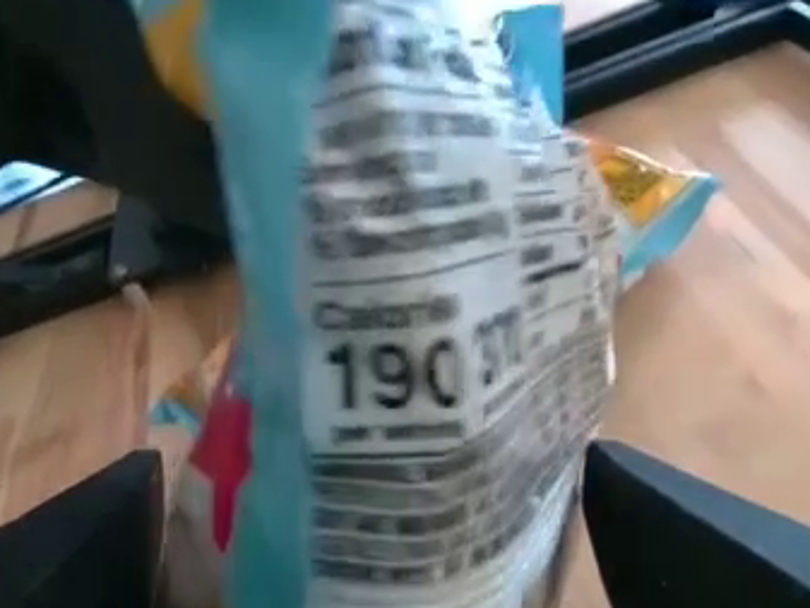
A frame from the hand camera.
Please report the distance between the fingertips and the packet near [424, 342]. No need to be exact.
0.05 meters
